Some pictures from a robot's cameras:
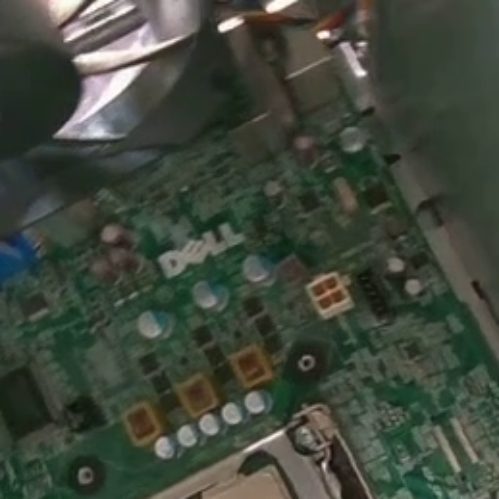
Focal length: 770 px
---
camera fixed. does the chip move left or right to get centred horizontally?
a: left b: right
b
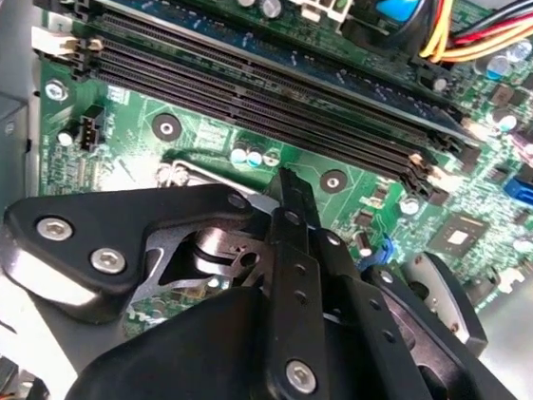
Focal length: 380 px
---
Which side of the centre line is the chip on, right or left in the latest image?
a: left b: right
b
